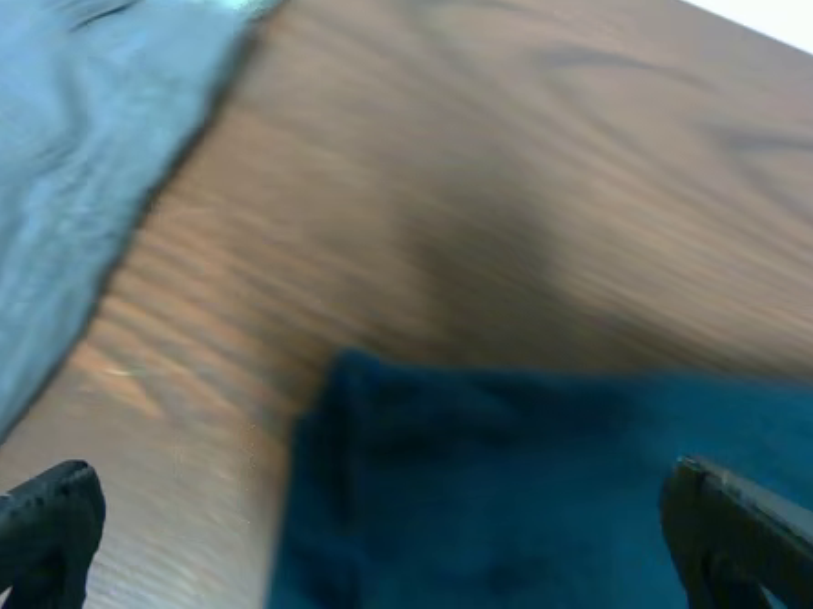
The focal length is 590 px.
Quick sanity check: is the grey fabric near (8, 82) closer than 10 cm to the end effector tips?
No.
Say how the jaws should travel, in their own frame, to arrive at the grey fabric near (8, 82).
Left: 13.6 cm, then up: 4.3 cm, then forward: 15.1 cm.
